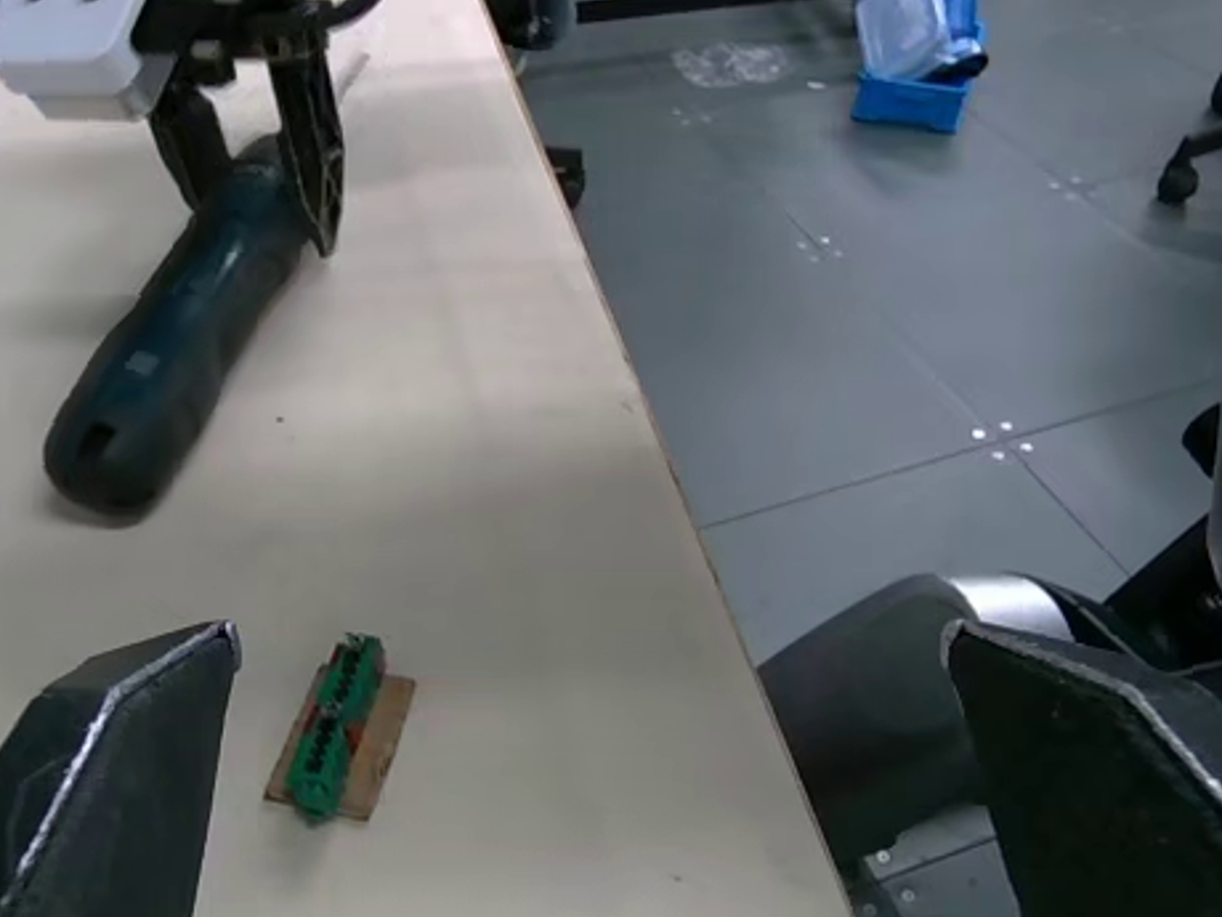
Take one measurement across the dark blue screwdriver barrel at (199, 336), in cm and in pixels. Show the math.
True size ≈ 3.3 cm
Endpoints: (139, 300), (235, 358)
Size in the image = √((235 - 139)² + (358 - 300)²) = 112 px
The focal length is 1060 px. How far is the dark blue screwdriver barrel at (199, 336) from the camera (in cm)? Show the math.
Distance from the camera = focal length × true size / size in the image = 1060 × 3.3 / 112 = 31.2 cm
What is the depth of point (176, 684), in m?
0.09
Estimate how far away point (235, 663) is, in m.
0.10
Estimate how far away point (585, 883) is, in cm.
23.7
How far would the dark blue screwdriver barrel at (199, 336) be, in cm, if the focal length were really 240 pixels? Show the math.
Distance from the camera = focal length × true size / size in the image = 240 × 3.3 / 112 = 7.1 cm
